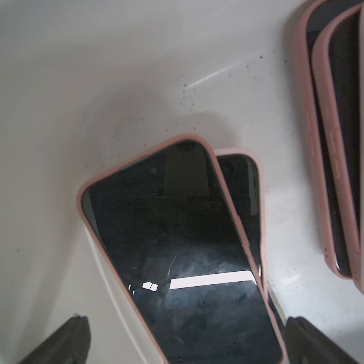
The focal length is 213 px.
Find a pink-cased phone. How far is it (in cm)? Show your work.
Location: (175, 250)
Opposite edges: (128, 298), (245, 244)
Span in pixels = √((245 − 128)² + (298 − 244)²) = 129 px
Physical span ≈ 7.1 cm
Depth = focal length × physical span ÷ span in pixels = 213 × 7.1 ÷ 129 = 11.7 cm
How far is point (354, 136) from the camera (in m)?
0.099
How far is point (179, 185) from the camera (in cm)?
10.7
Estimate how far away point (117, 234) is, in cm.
11.2
